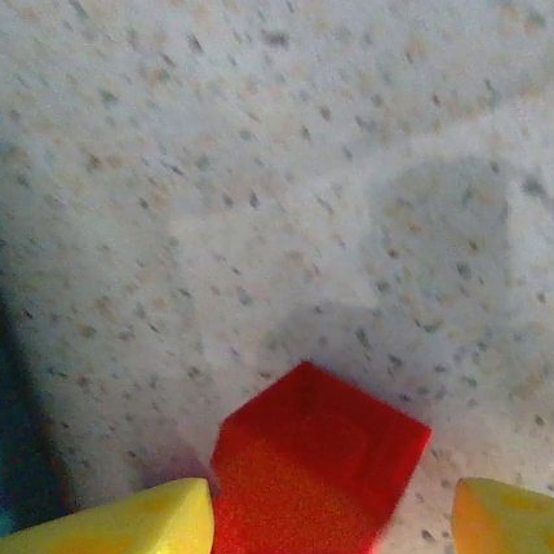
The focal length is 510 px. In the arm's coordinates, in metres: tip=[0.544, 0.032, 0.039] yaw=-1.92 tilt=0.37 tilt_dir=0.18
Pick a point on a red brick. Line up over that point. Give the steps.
Red brick: pixel (314, 497)
Where the gripper would land: (330, 502)
Gap right in the picture ≈ -0.002 m
Gap up in the picture ≈ 0.005 m
Picture right, in the arm's axes = (cos(yaw), sin(yaw)) = (cos(-1.92), sin(-1.92)) = (-0.342, -0.940)
Picture up, in the arm's axes = (-sin(yaw), cos(yaw)) = (0.940, -0.342)
Move = gap right · picture right + gap up · picture up = -0.002 · (-0.342, -0.940) + 0.005 · (0.940, -0.342) = (0.005, 0.000) m
Goal = tip + move = (0.544, 0.032) + (0.005, 0.000) = (0.549, 0.032) m
Length of the move = √(0.005² + 0.000²) = 0.005 m
Lined up before moving (within 0.02 m)? 0.005 < 0.02, so yes
